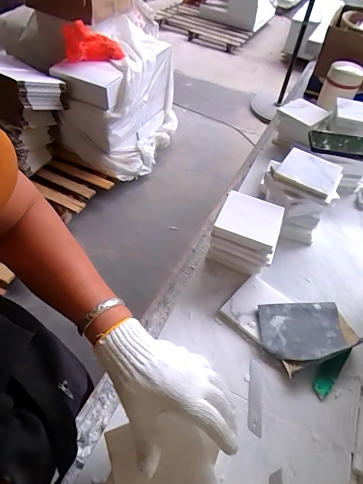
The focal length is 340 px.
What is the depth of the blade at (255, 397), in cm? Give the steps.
Endpoints: (255, 359), (255, 435)
Actual span ~ 10.8 cm
Apparent span = 435 - 359 = 76 px
Depth = focal length * actual span / apparent span = 340 * 10.8 / 76 = 48.3 cm
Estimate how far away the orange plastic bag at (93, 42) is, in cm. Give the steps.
Endpoints: (65, 52), (124, 52)
Actual span ~ 27.8 cm
Apparent span = 124 - 65 = 59 px
Depth = focal length * actual span / apparent span = 340 * 27.8 / 59 = 160.2 cm
